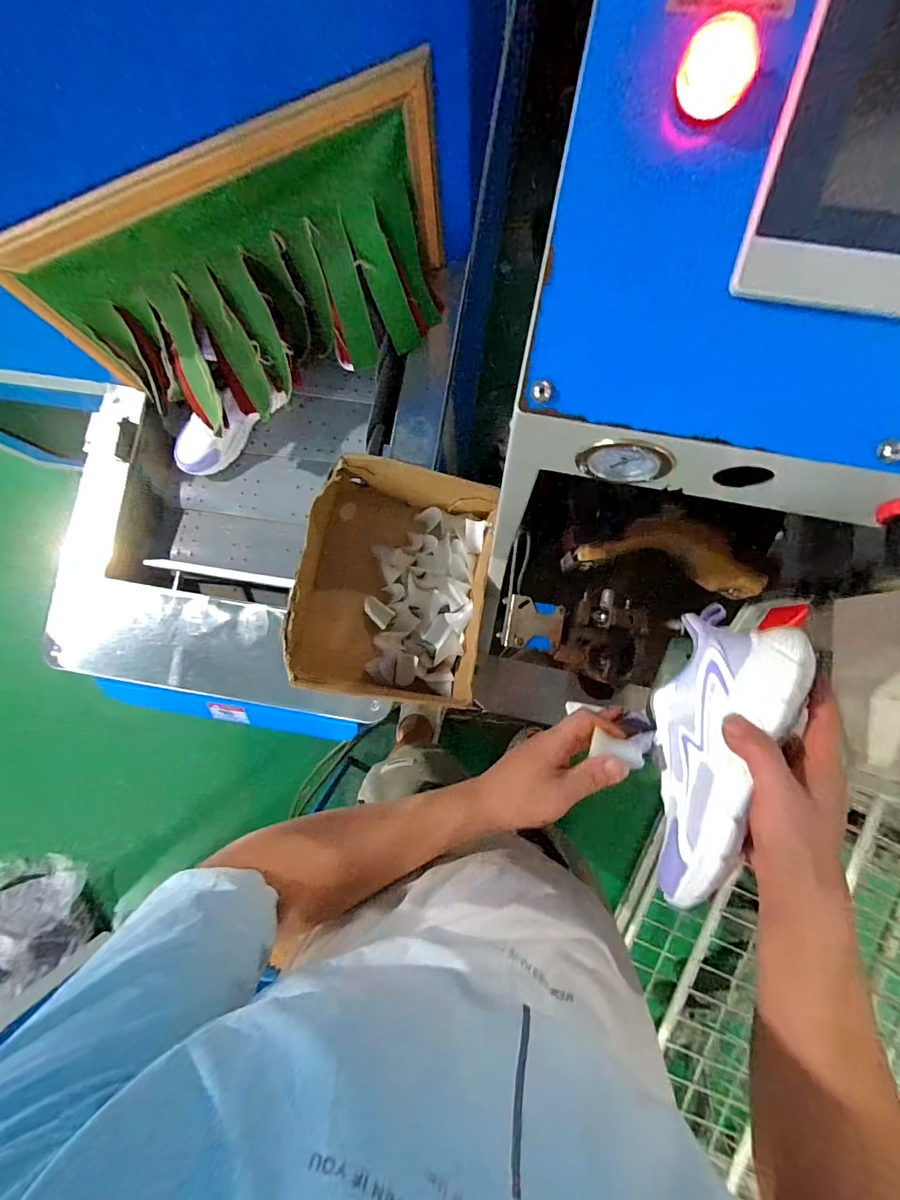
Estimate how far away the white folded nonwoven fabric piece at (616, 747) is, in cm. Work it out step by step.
Opposite edges: (590, 743), (649, 748)
True span across the line of sight ≈ 5.2 cm
Span in pixels = √((649 - 590)² + (748 - 743)²) = 59 px
Focal length ≈ 450 px
Depth = focal length · true span / span in pixels = 450 · 5.2 / 59 = 39.7 cm
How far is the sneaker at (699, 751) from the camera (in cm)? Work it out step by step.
Opposite edges: (783, 626), (672, 905)
True span across the line of sight ≈ 26.3 cm
Span in pixels = √((783 - 672)² + (905 - 626)²) = 300 px
Depth = focal length · true span / span in pixels = 450 · 26.3 / 300 = 39.5 cm
